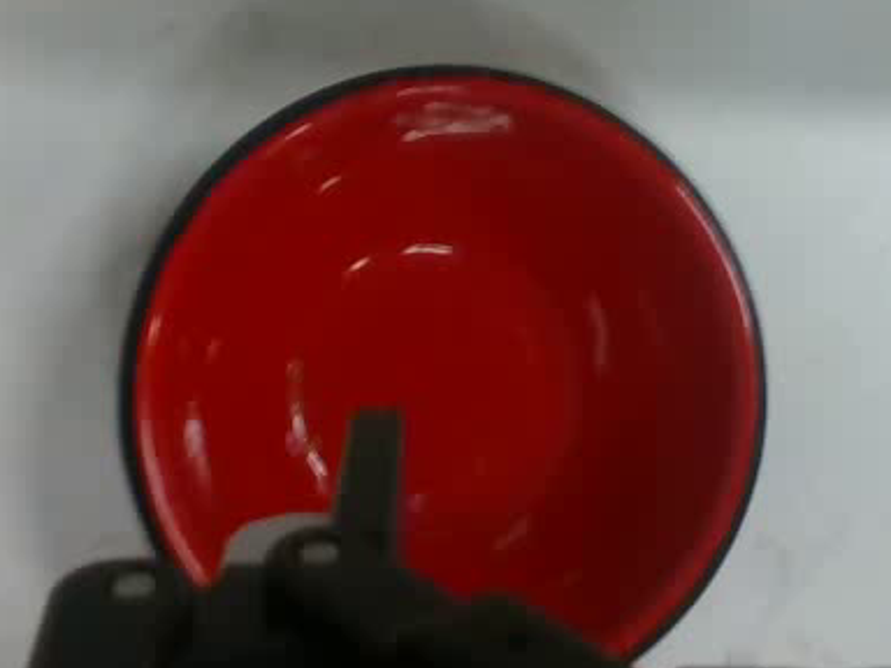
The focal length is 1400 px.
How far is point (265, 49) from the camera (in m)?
0.402
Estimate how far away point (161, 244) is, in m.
0.334
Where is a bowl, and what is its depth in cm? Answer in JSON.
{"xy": [451, 335], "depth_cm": 39.2}
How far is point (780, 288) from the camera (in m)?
0.415
